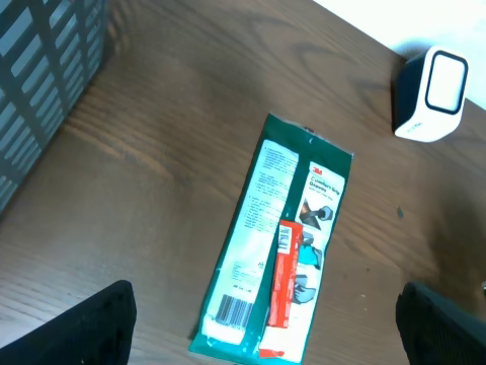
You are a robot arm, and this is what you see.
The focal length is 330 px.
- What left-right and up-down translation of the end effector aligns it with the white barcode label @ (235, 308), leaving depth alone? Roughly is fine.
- Left: 0.03 meters / down: 0.22 meters.
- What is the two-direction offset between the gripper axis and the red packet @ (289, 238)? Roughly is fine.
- Right: 0.03 meters / down: 0.17 meters.
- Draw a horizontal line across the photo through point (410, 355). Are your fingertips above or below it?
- Above.
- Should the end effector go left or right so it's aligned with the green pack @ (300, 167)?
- Right.
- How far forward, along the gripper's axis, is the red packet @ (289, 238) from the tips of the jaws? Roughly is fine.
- 0.26 meters.
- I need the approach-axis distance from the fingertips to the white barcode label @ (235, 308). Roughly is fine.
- 0.20 meters.
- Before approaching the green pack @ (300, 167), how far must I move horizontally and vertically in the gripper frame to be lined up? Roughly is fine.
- Right: 0.05 meters / down: 0.10 meters.
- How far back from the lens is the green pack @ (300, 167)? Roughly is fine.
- 0.43 meters.
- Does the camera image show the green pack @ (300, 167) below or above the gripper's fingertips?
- Above.
